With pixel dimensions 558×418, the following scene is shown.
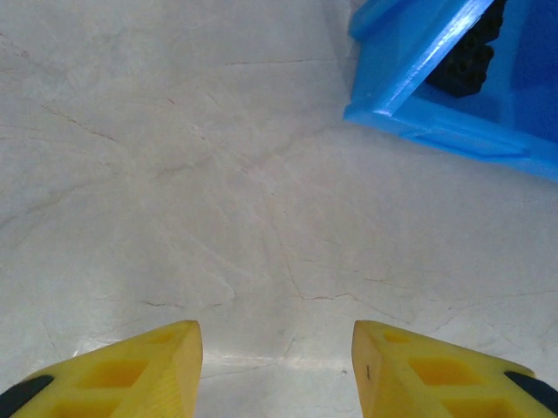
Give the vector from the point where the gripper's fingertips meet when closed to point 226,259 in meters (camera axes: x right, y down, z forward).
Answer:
(-0.031, -0.003, 0.127)

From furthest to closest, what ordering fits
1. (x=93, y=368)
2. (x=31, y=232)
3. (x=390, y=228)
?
(x=390, y=228) > (x=31, y=232) > (x=93, y=368)

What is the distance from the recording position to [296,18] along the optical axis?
216mm

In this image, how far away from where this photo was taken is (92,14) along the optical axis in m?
0.186

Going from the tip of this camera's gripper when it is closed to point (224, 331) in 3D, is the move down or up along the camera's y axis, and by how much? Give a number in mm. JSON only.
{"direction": "down", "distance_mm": 44}

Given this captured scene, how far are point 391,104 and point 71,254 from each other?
7.61 inches

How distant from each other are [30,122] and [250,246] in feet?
0.467

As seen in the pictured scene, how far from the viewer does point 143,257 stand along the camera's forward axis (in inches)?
8.12

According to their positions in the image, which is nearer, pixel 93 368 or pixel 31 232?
pixel 93 368

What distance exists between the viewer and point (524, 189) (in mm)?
280

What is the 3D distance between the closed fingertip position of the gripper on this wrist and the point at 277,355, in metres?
0.158

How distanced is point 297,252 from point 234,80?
118 mm

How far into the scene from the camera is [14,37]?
7.00 inches

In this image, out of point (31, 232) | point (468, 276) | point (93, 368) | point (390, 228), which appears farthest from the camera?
point (468, 276)

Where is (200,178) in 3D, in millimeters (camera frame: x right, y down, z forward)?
(-45, -19, 210)

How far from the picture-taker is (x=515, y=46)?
10.18 inches

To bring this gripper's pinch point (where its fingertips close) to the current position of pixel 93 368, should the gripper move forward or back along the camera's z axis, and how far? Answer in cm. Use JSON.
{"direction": "back", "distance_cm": 2.6}

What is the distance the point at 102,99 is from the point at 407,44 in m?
0.167

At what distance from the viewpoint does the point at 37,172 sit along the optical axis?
7.36 inches

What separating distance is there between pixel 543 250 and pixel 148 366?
1.121 feet

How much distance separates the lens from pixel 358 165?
23.8cm

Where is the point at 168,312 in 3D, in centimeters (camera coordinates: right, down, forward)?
(-6.6, 6.4, 21.3)

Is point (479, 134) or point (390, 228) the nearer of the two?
point (479, 134)

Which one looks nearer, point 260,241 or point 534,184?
point 260,241

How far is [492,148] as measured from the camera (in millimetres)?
210

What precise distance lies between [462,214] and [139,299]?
242 millimetres

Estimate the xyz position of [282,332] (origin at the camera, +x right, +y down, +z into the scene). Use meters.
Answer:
(0.006, 0.084, 0.235)
